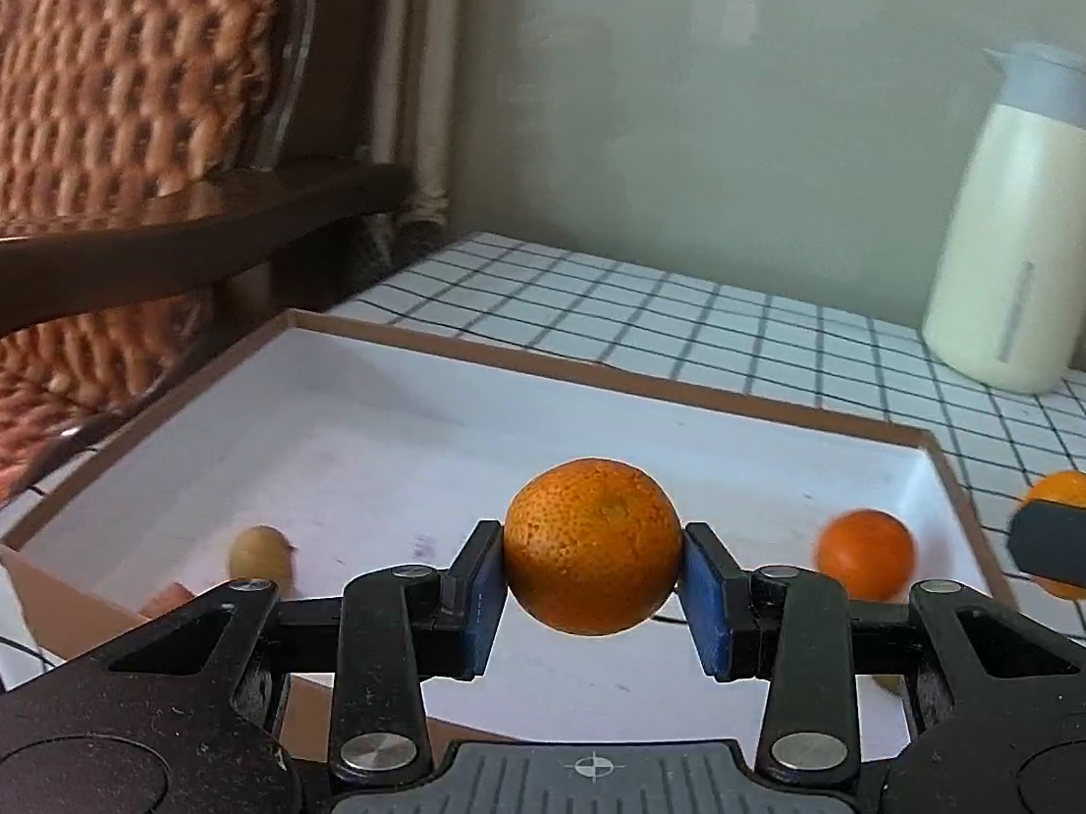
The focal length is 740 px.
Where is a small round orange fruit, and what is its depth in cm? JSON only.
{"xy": [592, 533], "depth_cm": 13.1}
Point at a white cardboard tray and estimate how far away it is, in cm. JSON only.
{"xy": [374, 445], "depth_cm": 33.4}
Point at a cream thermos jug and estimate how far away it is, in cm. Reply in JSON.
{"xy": [1028, 223], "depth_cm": 46.9}
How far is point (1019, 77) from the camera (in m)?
0.46
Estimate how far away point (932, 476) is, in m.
0.30
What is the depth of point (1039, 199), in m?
0.46
